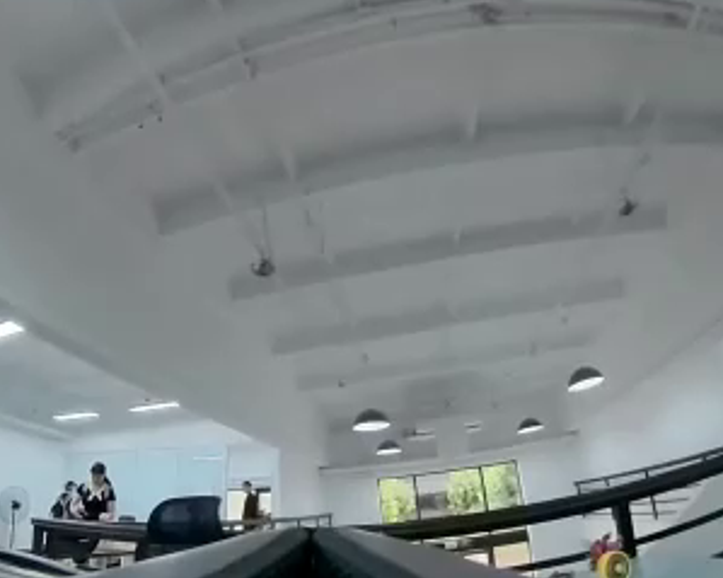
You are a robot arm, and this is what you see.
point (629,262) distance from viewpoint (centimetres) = 470
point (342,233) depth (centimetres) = 385
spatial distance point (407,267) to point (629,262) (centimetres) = 329
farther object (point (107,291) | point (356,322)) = point (356,322)
